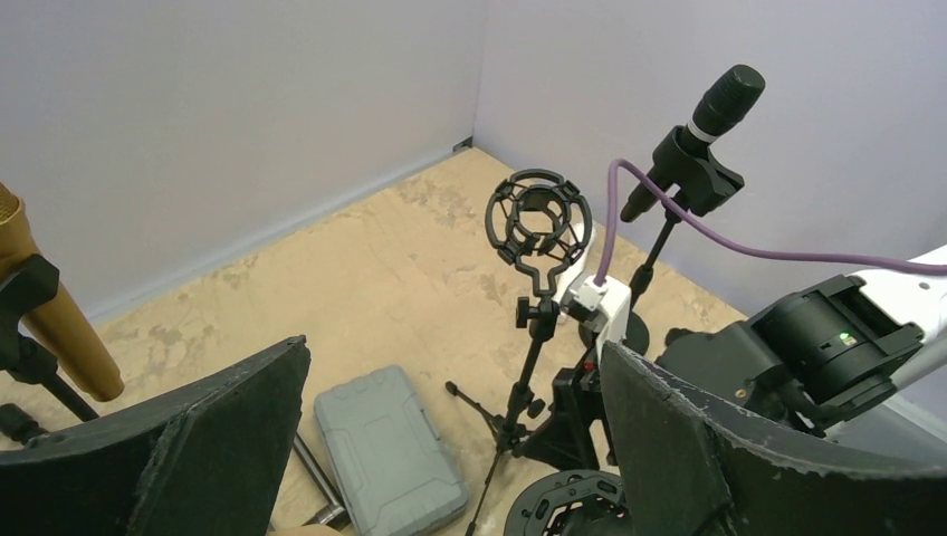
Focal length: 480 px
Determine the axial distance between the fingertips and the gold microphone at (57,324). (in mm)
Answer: 130 millimeters.
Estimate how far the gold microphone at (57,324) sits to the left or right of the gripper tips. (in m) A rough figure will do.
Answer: 0.31 meters to the left.
